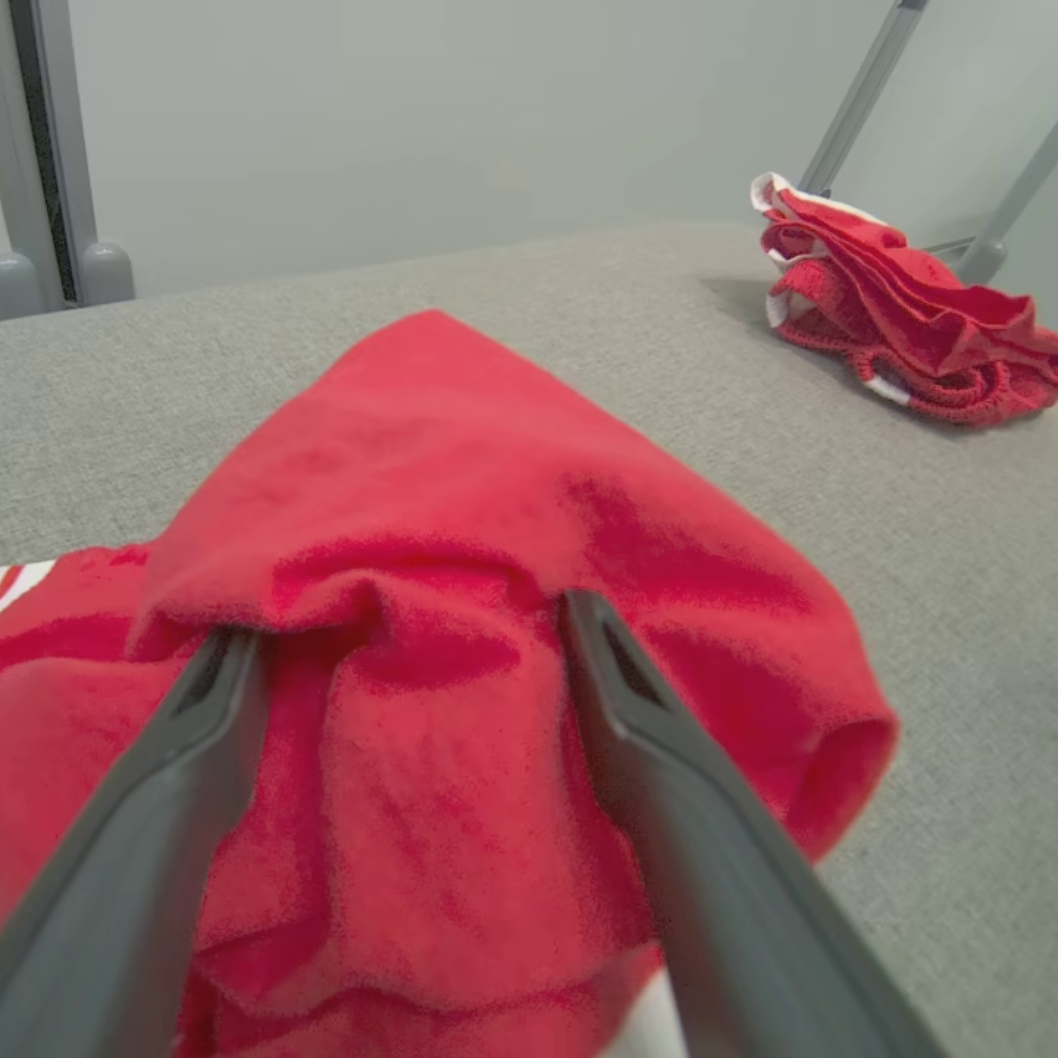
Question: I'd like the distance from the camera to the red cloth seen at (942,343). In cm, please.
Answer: Depth: 33 centimetres.

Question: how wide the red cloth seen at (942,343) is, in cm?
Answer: 7 centimetres, roughly.

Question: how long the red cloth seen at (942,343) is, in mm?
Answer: Roughly 176 millimetres at its longest.

